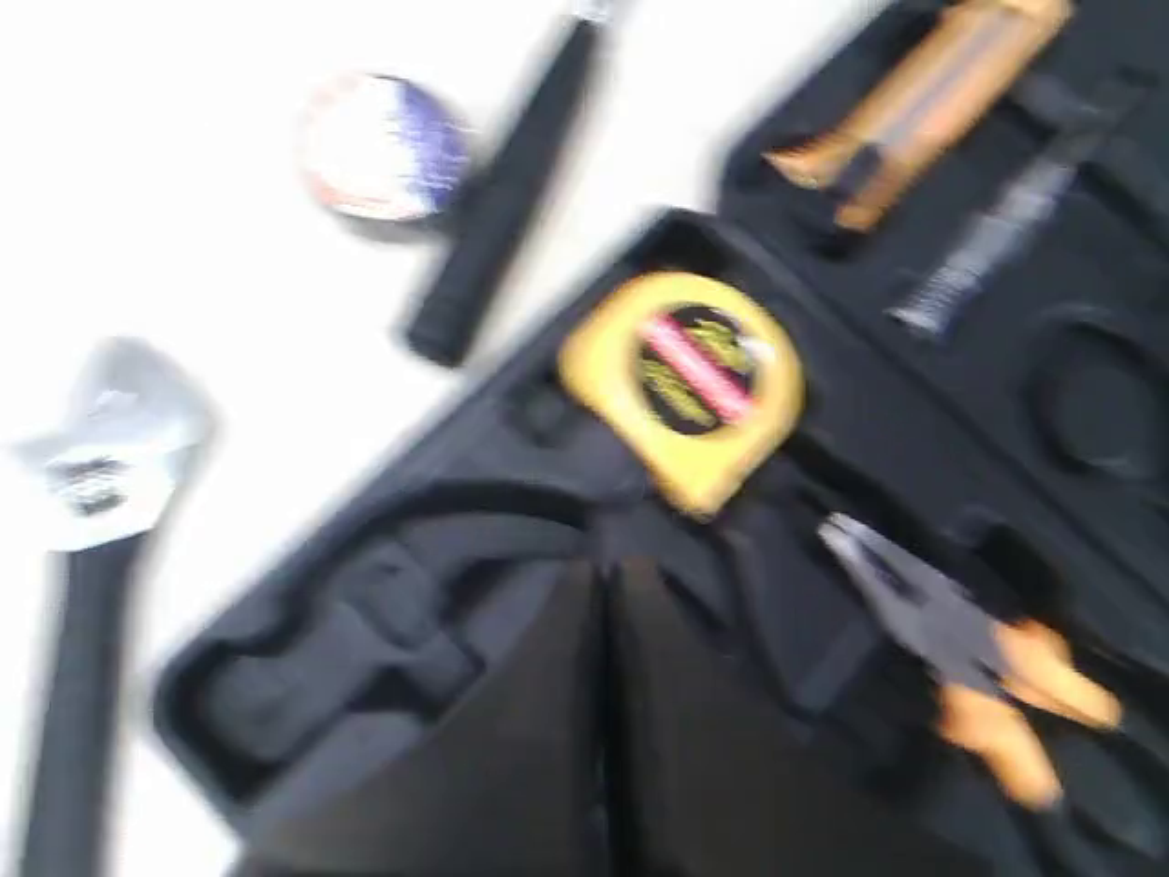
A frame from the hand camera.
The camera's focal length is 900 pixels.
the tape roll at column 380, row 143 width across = 5.6 cm.
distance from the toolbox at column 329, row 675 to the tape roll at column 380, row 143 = 17.5 cm.
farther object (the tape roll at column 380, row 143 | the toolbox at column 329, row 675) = The tape roll.
